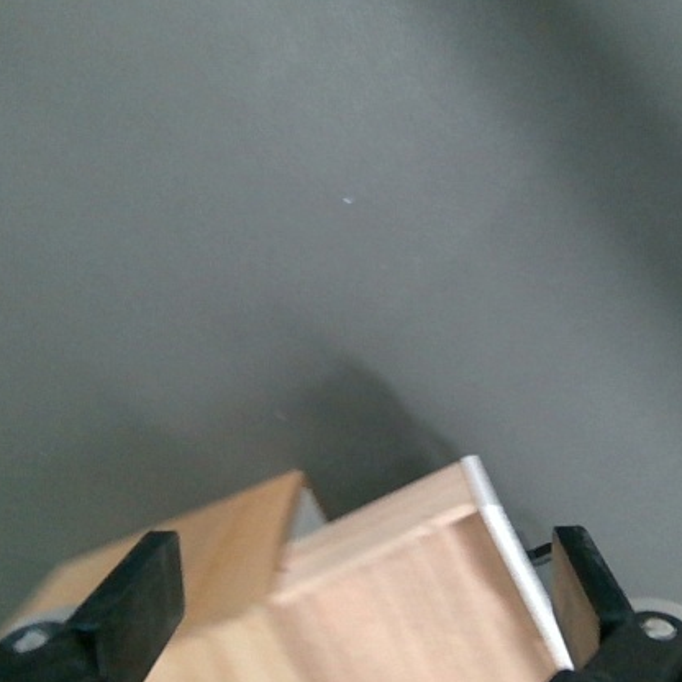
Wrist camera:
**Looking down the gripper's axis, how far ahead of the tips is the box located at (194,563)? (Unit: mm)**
Still 326 mm.

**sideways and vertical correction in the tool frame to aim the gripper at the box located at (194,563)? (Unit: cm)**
Move 16.2 cm to the left and 15.2 cm down.

